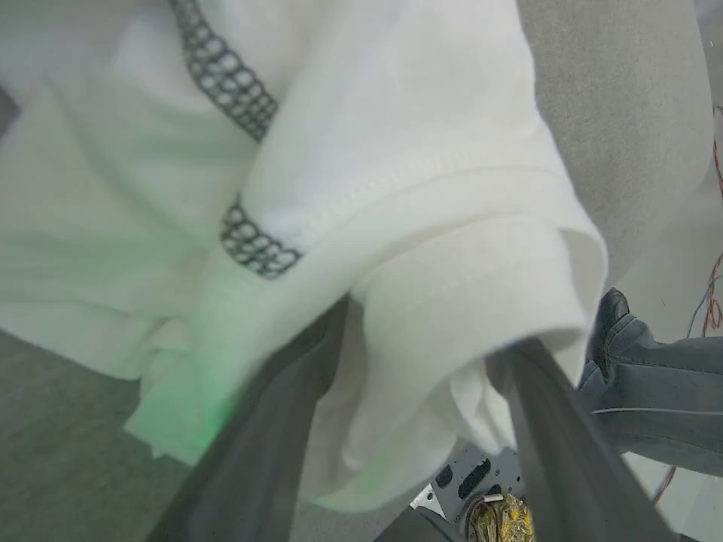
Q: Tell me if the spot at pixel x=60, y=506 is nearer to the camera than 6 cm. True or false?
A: false
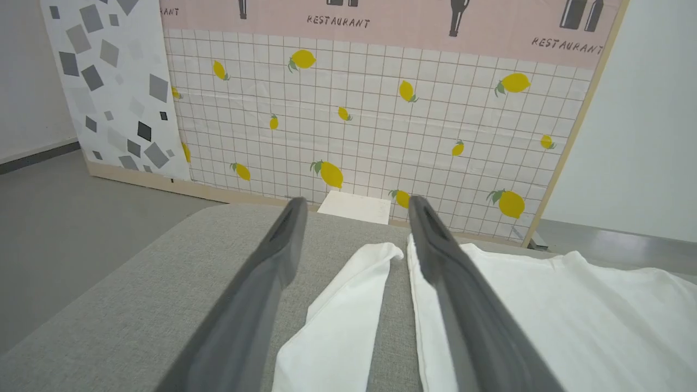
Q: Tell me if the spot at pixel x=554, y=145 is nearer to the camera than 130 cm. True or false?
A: true
